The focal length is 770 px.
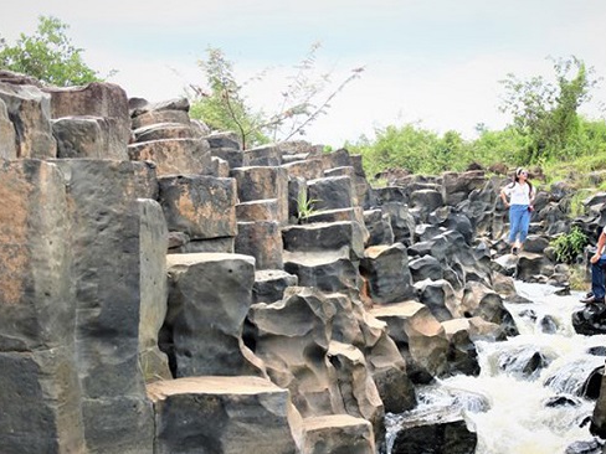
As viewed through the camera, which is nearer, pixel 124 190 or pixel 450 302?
pixel 124 190

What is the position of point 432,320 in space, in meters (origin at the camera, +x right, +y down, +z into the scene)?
(1.56, 1.13, 9.23)

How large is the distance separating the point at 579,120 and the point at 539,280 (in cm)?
1348

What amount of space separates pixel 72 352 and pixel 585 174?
747 inches

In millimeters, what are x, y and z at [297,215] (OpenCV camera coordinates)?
(-68, -147, 9665)

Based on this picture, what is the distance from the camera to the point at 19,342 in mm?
4399

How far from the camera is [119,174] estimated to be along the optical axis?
4838 mm

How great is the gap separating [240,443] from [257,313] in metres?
1.64

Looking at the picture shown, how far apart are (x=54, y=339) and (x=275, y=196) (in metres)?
4.51

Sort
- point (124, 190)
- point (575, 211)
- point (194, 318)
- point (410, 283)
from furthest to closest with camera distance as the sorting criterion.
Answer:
point (575, 211) → point (410, 283) → point (194, 318) → point (124, 190)

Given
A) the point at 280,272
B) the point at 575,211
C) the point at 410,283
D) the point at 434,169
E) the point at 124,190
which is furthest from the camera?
the point at 434,169

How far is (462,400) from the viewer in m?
8.40

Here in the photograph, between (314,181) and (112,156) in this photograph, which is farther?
(314,181)

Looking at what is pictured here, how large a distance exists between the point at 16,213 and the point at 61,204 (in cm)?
29

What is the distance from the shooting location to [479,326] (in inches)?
415

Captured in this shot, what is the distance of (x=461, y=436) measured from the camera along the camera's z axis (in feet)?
23.9

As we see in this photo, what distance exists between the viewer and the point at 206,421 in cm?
513

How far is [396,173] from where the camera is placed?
25670mm

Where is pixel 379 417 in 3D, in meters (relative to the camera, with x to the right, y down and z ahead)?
(0.73, 1.83, 7.40)

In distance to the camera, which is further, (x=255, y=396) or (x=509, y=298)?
(x=509, y=298)

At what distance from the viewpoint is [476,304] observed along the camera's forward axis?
11.1 m

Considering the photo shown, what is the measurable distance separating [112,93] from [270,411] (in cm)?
386

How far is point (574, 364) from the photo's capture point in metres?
8.97
